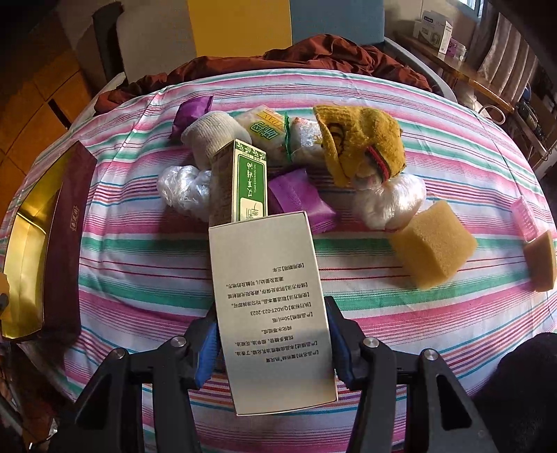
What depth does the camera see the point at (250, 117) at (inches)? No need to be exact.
8
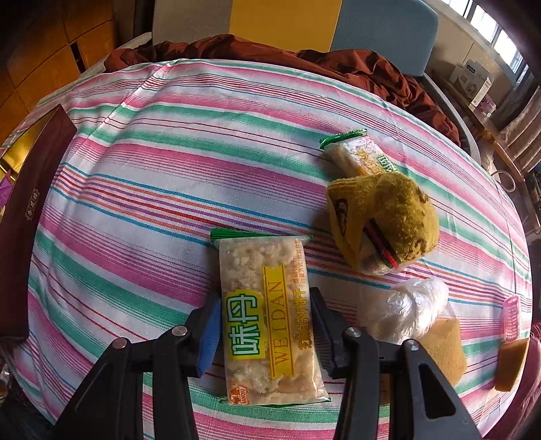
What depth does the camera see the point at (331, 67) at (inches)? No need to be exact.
12
